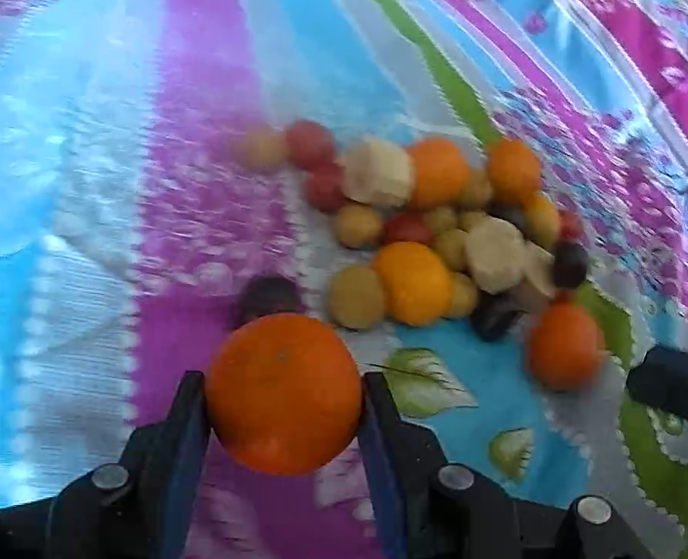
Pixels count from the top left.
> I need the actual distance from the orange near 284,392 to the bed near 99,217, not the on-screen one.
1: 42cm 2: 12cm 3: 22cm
2
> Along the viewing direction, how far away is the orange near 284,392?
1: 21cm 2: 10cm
2
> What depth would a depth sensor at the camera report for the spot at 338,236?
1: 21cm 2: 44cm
1
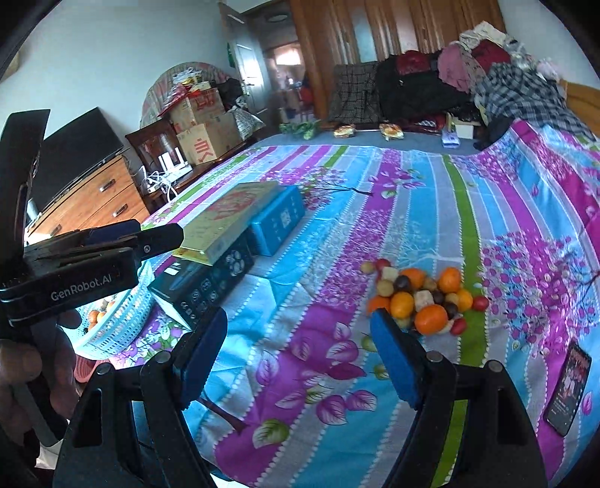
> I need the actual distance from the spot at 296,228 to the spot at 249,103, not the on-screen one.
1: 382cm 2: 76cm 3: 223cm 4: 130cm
3
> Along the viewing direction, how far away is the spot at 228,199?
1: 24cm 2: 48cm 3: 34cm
2
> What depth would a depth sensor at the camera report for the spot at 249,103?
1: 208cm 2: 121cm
1
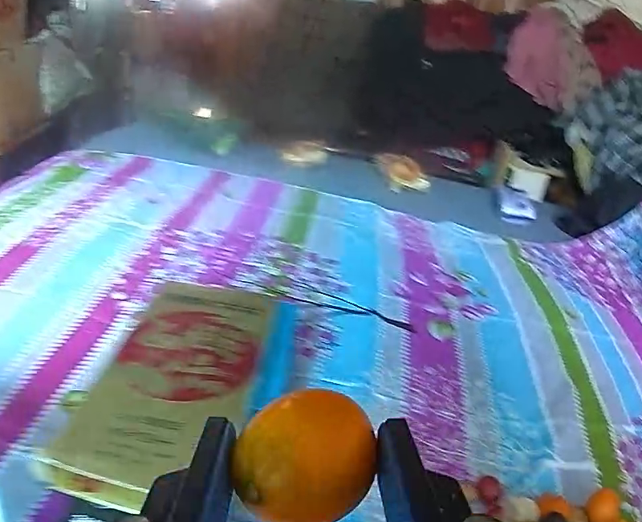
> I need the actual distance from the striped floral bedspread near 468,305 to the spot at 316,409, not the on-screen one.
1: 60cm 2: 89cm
1
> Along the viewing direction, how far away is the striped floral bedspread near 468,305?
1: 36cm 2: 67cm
2
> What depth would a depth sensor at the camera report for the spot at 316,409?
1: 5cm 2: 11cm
2
